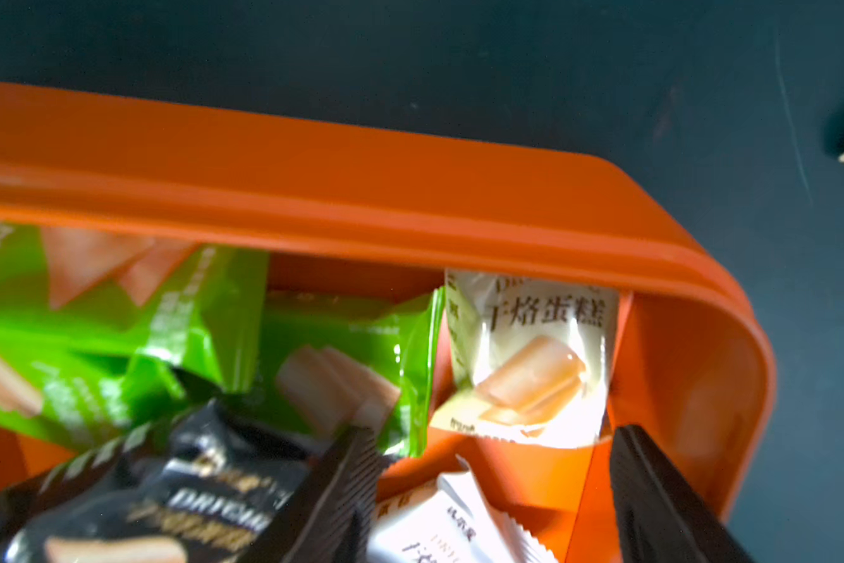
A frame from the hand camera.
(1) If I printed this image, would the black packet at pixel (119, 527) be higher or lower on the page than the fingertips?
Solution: In the image, the black packet at pixel (119, 527) appears lower than the fingertips.
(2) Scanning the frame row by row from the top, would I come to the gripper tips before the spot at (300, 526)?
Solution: Yes.
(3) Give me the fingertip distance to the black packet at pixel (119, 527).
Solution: Around 3.3 inches to the black packet at pixel (119, 527).
